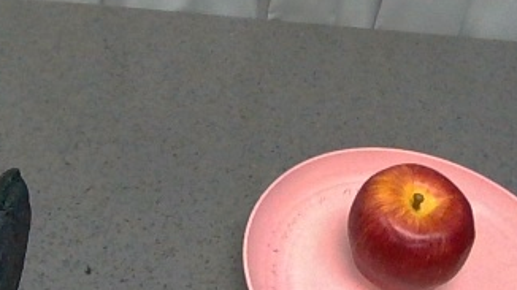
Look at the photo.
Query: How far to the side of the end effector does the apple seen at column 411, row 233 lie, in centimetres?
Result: right 10.2 centimetres
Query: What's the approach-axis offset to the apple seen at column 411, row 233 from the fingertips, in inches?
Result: 8.2 inches
